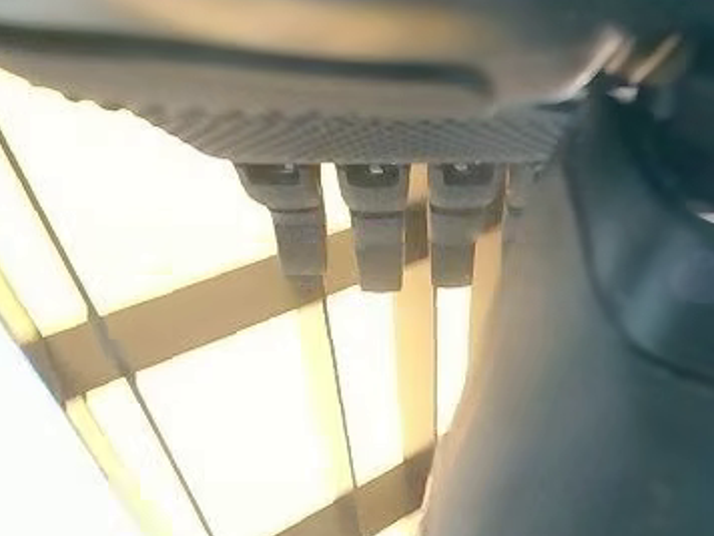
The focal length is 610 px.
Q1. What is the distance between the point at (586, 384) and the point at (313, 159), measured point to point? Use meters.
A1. 0.042

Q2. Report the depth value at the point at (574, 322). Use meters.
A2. 0.051

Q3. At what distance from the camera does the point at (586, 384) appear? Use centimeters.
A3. 5.0

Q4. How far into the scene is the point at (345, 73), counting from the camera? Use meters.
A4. 0.054

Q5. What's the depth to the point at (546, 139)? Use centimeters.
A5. 6.3

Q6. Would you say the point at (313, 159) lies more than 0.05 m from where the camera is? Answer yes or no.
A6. Yes.

